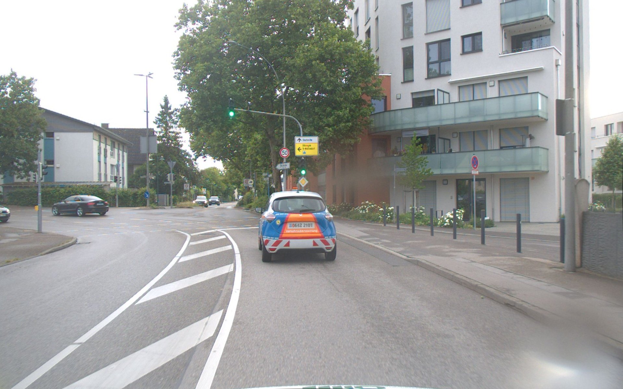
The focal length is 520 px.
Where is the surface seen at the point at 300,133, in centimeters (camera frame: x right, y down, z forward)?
(-101, -337, 3220)

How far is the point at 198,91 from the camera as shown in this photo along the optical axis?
3126cm

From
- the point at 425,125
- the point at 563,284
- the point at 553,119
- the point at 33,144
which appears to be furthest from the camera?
the point at 33,144

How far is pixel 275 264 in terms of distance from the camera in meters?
11.3

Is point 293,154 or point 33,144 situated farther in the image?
point 33,144

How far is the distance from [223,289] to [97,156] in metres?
55.2

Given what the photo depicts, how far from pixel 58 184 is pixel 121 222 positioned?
28.1 metres

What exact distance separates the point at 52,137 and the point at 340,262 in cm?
5919

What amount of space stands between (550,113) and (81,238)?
25.7 m

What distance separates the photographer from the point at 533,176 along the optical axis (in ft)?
102

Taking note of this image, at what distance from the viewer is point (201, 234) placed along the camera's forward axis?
20365 millimetres

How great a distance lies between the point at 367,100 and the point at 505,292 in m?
30.1

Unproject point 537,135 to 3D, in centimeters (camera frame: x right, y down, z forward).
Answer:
(1304, -317, 3089)

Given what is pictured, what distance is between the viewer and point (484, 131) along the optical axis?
33.0 meters

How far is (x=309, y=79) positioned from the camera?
3034cm

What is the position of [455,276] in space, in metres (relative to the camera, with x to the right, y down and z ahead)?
(2.47, 1.44, 9.37)

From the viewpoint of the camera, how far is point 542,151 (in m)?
29.5

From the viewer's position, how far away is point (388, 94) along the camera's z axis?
36.8 meters

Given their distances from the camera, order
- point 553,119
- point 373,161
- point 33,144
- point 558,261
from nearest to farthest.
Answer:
point 558,261
point 553,119
point 373,161
point 33,144

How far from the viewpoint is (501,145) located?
104ft

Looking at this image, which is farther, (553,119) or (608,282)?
(553,119)

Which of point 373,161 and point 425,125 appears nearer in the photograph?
point 425,125

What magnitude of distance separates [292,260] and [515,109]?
22.4 meters
